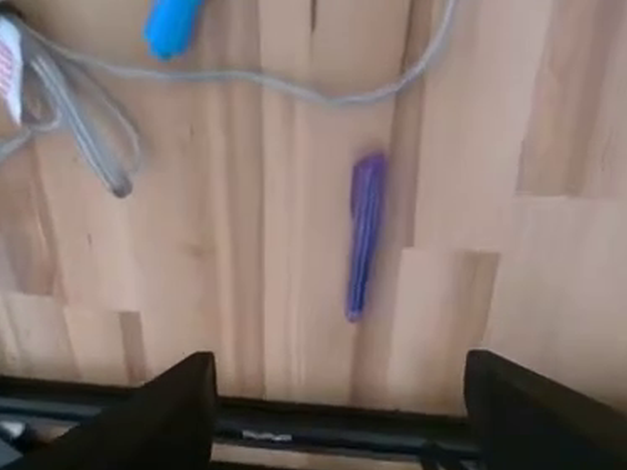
Q: Going 30 centimetres along the direction the fingers point: short of the purple marker seen at 366,232 still? (yes/no)
A: No.
Q: Please report the left/right offset of the purple marker seen at 366,232 from the gripper.
A: Maybe 2.2 centimetres to the right.
